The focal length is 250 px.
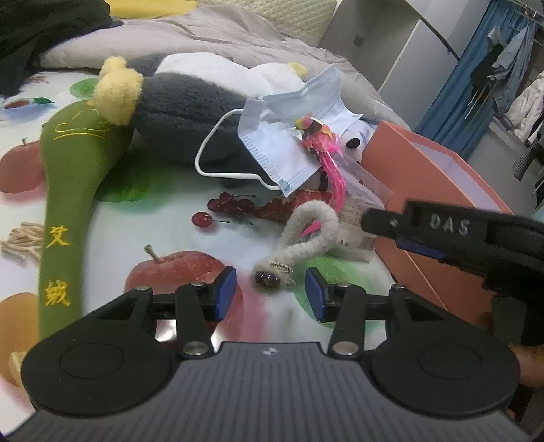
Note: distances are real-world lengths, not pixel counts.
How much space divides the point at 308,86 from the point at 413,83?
2.08m

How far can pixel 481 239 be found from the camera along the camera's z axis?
80mm

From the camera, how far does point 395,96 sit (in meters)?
1.76

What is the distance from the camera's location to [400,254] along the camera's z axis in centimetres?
24.8

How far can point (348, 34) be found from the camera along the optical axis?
1.66 meters

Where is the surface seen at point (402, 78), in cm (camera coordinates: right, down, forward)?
(104.1, -108.3, 162.0)

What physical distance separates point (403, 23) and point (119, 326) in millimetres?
2238

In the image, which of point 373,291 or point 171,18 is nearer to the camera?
point 373,291

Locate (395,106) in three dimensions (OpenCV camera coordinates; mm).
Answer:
(1058, -918, 1843)

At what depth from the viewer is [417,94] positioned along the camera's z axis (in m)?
1.79

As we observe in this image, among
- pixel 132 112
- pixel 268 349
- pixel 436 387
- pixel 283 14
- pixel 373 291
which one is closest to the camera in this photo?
pixel 436 387

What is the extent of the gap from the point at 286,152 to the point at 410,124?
2413mm

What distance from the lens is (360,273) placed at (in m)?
0.24

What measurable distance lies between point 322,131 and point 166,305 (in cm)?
19.5

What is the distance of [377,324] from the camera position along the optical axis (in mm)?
200

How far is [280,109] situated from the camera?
0.786 ft

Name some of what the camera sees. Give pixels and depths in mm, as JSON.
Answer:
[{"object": "fruit-print sheet", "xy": [143, 224], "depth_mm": 188}, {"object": "blue face mask", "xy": [289, 136], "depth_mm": 235}, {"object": "pink feathered toy", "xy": [323, 150], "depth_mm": 223}]

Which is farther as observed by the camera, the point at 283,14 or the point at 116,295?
the point at 283,14
